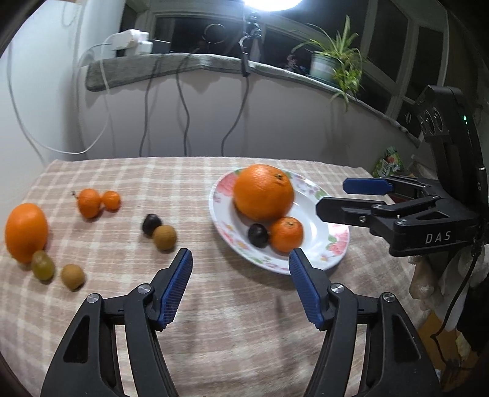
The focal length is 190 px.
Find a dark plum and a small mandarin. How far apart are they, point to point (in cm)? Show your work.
Dark plum: at (258, 235), depth ~ 19.3 cm
Small mandarin: at (286, 234), depth ~ 18.4 cm
Offset across the image ~ 2.8 cm
Depth offset = 19.3 - 18.4 = 0.9 cm
Total distance = sqrt(offset across the image**2 + depth offset**2) = sqrt(2.8**2 + 0.9**2) = 2.9 cm
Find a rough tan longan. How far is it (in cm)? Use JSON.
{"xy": [165, 237], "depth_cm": 17.2}
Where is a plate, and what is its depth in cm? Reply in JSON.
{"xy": [330, 241], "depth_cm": 20.5}
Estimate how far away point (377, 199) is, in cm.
35.8
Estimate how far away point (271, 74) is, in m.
0.40
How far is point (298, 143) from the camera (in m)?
0.57
